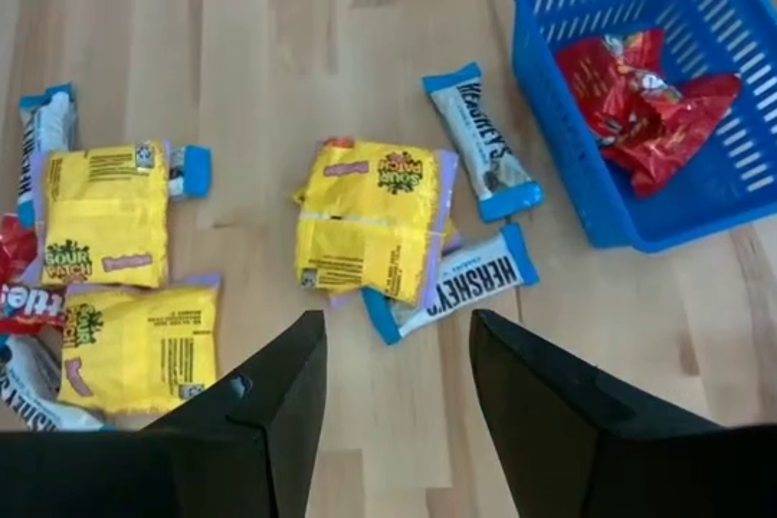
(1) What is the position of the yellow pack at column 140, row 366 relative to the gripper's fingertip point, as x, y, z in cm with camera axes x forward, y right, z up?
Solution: (11.9, -12.0, -3.6)
